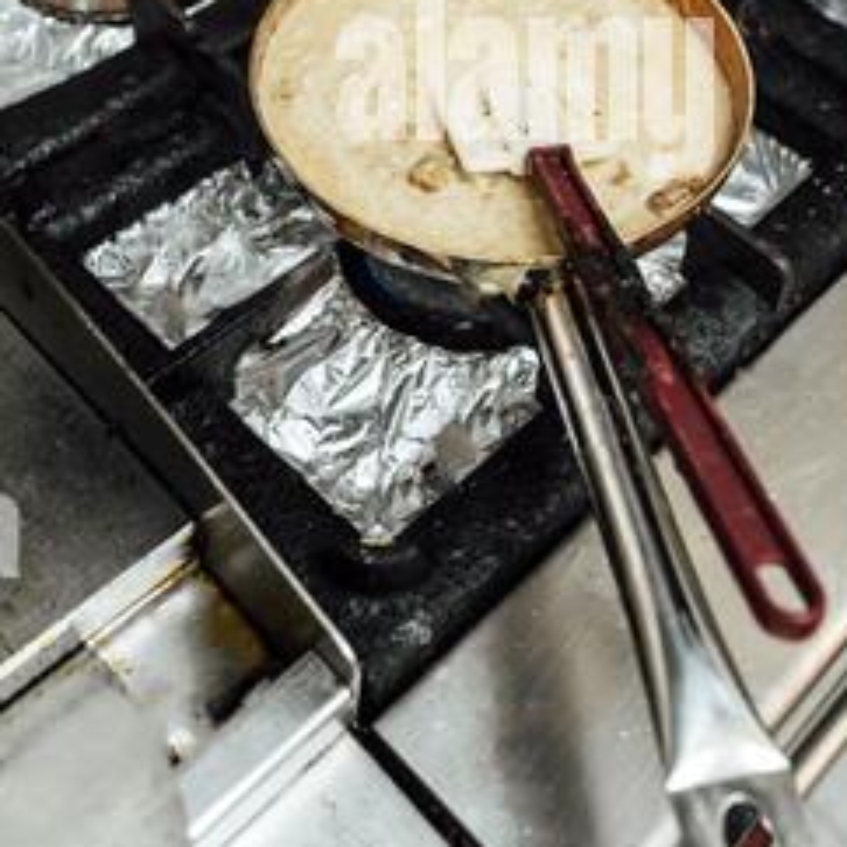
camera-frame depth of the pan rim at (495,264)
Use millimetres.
921
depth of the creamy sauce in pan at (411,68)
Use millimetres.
1075
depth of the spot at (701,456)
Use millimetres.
847
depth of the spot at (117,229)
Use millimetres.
1082
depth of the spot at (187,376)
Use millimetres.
1001
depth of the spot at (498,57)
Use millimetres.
1086
